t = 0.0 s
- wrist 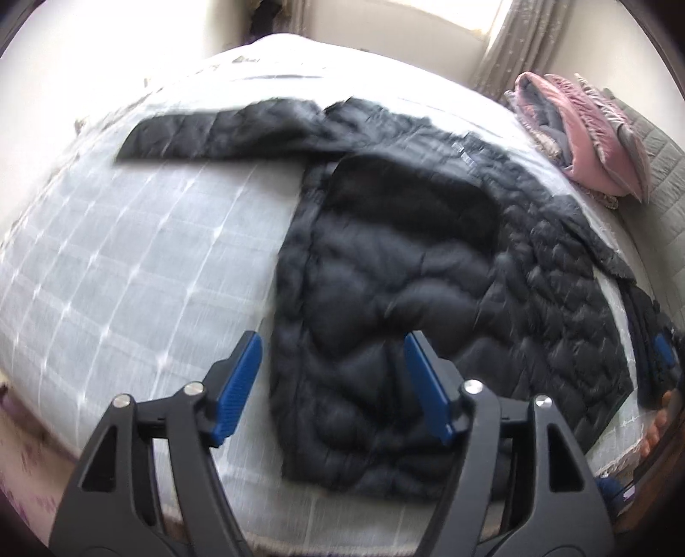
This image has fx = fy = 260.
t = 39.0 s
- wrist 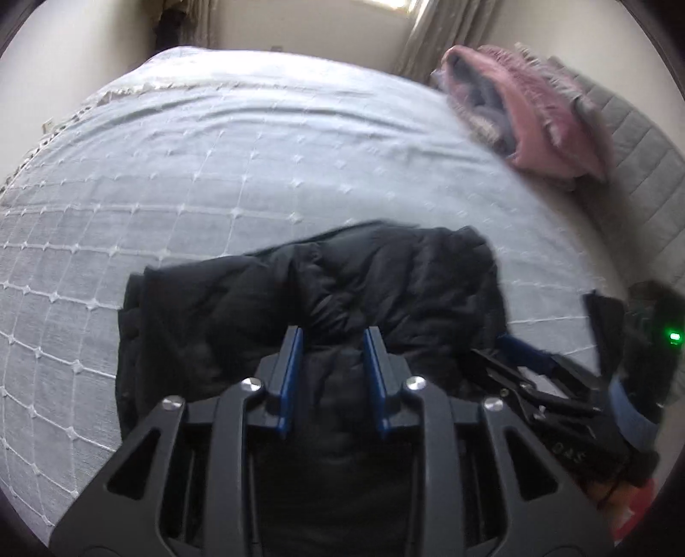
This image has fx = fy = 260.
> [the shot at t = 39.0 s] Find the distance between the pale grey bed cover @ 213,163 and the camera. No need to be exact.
14 inches
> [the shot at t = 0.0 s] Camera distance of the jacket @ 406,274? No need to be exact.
8 inches
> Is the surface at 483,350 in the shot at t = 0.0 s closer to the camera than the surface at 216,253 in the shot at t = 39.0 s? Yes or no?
yes
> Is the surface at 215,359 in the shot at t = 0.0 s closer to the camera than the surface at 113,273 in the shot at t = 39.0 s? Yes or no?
yes
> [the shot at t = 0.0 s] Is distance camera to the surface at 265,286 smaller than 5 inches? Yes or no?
no
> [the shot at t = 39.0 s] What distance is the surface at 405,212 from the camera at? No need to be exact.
15 inches
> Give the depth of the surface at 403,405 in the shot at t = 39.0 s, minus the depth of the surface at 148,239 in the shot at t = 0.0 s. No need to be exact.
-6 inches
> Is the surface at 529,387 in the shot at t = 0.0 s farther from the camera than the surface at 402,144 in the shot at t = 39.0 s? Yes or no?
no
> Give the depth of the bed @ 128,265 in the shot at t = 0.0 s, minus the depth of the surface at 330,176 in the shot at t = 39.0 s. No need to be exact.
-7 inches
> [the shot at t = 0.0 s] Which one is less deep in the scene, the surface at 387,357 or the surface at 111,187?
the surface at 387,357
